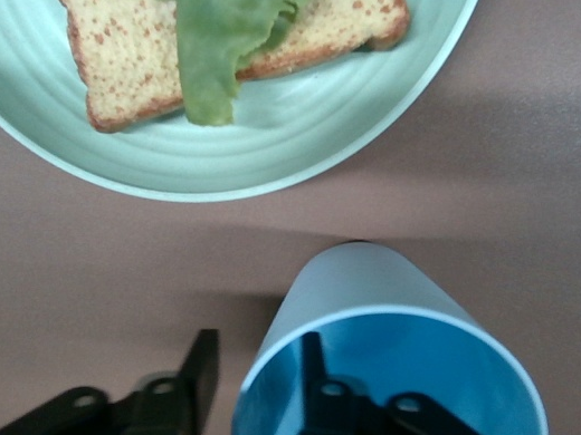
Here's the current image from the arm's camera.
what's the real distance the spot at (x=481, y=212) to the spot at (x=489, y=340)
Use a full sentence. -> The real-world distance between the spot at (x=481, y=212) and the spot at (x=489, y=340) is approximately 8.7 cm.
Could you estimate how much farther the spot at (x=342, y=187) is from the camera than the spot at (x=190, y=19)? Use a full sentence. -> In this image, the spot at (x=342, y=187) is behind the spot at (x=190, y=19) by roughly 4.9 cm.
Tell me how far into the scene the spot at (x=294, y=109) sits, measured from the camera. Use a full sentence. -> The spot at (x=294, y=109) is at a depth of 16.4 cm.
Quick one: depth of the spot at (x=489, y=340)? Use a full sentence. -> The spot at (x=489, y=340) sits 10.0 cm from the camera.
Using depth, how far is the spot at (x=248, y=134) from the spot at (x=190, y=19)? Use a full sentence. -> The actual distance between the spot at (x=248, y=134) and the spot at (x=190, y=19) is close to 5.0 cm.
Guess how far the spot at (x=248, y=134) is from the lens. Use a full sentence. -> The spot at (x=248, y=134) has a depth from the camera of 16.7 cm.
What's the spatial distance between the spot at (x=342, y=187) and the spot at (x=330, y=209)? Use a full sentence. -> A string stretched from the spot at (x=342, y=187) to the spot at (x=330, y=209) would measure 1.0 cm.
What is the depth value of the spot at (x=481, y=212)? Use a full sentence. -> The spot at (x=481, y=212) has a depth from the camera of 17.5 cm.
